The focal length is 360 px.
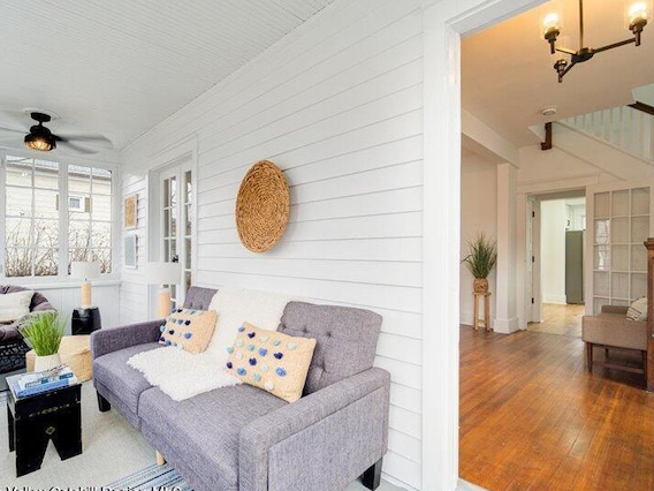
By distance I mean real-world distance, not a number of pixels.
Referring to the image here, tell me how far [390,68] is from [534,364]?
11.7 feet

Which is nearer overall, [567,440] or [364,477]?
[364,477]

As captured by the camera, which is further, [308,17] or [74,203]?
[74,203]

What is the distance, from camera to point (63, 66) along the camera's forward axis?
297cm

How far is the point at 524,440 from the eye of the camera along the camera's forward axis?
7.81 ft

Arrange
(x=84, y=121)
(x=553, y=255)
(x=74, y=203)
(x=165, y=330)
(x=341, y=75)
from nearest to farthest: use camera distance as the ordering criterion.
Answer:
(x=341, y=75), (x=165, y=330), (x=84, y=121), (x=74, y=203), (x=553, y=255)

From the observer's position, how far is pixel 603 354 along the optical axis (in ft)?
14.6

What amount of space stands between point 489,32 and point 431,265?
216cm

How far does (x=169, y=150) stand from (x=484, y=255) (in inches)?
185

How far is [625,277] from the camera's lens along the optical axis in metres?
4.97

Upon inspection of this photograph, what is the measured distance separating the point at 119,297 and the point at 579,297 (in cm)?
953

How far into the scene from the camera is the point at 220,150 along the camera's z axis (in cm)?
334

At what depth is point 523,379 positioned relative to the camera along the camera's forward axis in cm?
349

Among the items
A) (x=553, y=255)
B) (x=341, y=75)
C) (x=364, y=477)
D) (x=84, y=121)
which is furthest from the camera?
(x=553, y=255)

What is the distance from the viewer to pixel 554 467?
2.11m

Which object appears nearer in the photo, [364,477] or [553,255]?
[364,477]

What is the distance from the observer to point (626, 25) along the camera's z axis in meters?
2.38

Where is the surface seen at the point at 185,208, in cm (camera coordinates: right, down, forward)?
(-167, -44, 414)

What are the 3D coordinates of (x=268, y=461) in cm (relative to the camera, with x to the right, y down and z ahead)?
(-21, 79, 130)

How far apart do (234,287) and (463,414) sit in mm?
2102

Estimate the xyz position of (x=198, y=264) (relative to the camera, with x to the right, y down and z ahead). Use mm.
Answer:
(-1355, 197, 3703)

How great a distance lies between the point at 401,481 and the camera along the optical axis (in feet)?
6.26

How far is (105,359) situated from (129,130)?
3.27m
